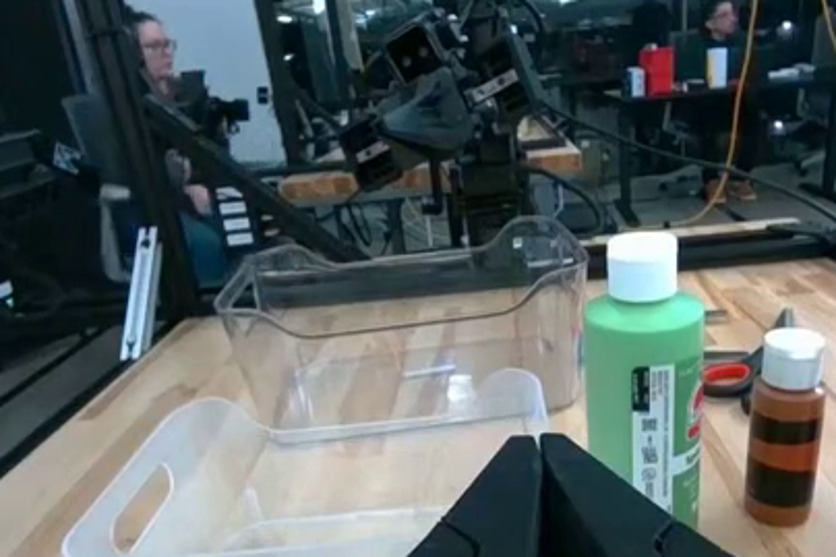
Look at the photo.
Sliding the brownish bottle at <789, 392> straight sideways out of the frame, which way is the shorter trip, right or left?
Right.
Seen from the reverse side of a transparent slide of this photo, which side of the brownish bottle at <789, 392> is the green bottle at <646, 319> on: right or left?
Right.
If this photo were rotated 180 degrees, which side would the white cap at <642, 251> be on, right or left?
Left.
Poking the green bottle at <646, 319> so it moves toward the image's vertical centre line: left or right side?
Right.
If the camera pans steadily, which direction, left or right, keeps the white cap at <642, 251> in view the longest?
Right.
